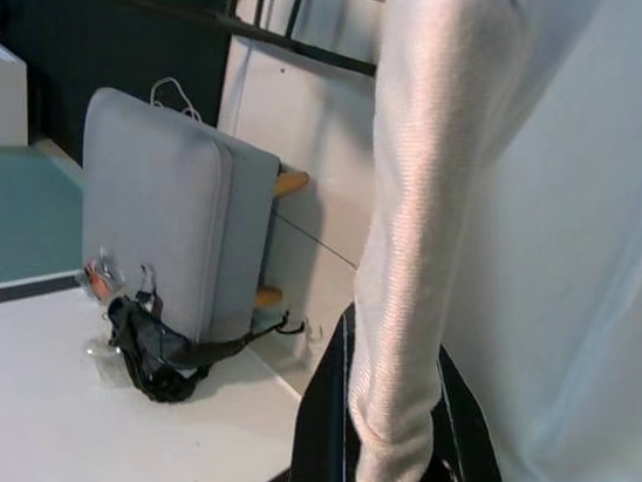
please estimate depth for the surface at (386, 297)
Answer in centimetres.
6.5 centimetres.
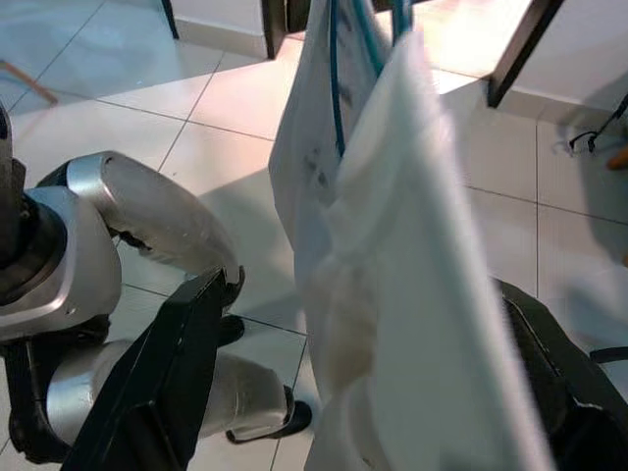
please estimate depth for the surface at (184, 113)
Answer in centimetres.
120.6 centimetres.
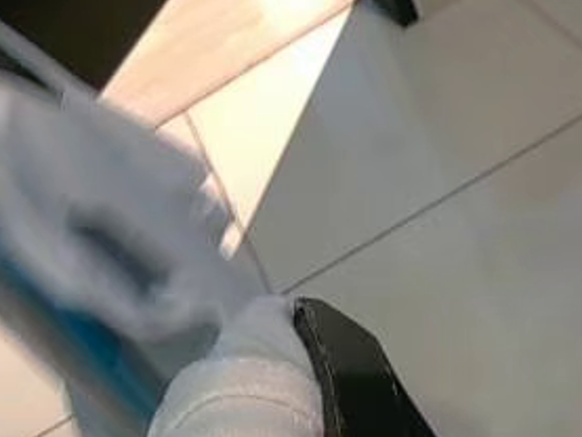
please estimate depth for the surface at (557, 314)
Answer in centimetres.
95.6 centimetres.
